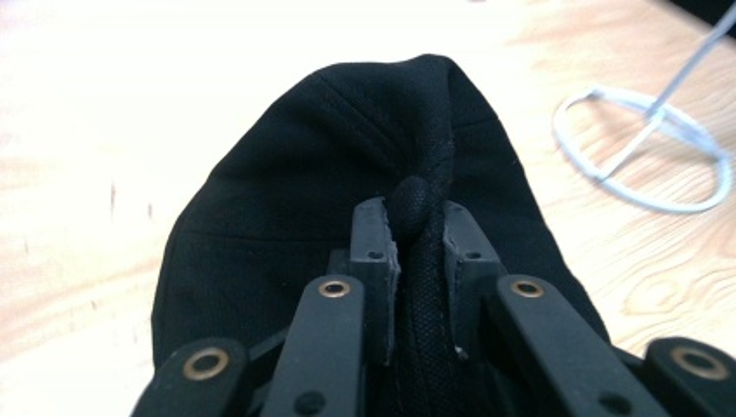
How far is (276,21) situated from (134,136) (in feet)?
0.618

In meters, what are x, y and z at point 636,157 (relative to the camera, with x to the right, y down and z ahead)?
(0.216, -0.042, 0.302)

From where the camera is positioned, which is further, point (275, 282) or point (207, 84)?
point (207, 84)

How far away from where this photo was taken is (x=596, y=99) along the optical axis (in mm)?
345

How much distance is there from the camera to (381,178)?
0.150m

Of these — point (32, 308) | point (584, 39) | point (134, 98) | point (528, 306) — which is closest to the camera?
point (528, 306)

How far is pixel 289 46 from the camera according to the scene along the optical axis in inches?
13.66

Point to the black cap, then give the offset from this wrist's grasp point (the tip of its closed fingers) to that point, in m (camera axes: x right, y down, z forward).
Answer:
(348, 157), offset (-0.018, -0.028, 0.037)

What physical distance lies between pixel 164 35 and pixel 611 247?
0.401 m

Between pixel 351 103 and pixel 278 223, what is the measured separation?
0.057 metres

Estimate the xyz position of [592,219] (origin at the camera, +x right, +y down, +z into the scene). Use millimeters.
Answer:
(154, 7, 258)

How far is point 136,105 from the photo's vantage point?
28.1 centimetres

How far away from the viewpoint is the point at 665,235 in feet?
0.839

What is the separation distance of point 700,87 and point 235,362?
49.8 centimetres

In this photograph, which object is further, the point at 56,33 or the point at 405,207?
the point at 56,33

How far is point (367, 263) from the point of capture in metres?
0.081

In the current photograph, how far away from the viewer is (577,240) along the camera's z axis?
0.245m

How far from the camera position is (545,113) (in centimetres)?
32.4
